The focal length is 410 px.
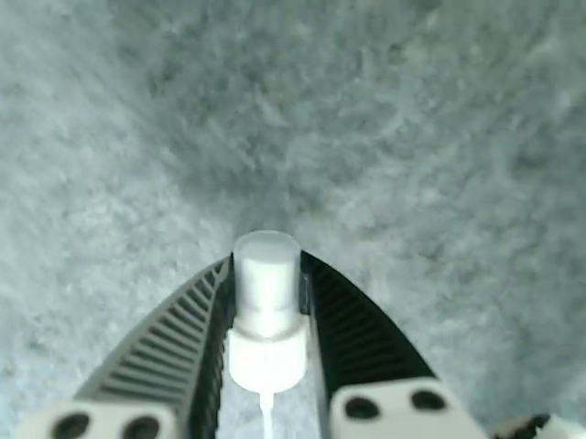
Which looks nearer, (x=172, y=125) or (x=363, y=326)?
(x=363, y=326)

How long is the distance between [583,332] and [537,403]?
5.7cm

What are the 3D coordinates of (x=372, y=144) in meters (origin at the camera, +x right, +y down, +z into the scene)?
(0.024, -0.024, 0.127)

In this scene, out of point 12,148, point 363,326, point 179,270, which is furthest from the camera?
point 179,270

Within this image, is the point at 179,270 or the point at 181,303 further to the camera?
the point at 179,270

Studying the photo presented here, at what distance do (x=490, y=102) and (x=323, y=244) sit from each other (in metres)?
0.068

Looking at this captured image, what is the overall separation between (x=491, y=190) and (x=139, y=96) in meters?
0.114

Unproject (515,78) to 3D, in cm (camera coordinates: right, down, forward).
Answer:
(6.4, -4.2, 11.9)

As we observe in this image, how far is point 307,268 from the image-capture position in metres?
0.125

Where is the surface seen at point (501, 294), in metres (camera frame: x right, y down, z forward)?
(0.083, 0.028, 0.166)

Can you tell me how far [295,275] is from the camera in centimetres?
12.5

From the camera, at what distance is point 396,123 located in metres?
0.124

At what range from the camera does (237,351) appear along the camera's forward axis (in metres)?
0.131

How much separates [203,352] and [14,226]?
8.4cm

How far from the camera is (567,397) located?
0.216 meters

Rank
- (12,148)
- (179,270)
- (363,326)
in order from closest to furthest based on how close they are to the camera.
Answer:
(363,326), (12,148), (179,270)

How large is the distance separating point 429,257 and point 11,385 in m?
0.177

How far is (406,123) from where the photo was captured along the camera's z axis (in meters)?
0.124

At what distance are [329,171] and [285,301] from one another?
43 mm

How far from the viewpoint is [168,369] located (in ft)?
0.283

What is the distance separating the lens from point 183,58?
11.0 cm

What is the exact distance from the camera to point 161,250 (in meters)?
0.142
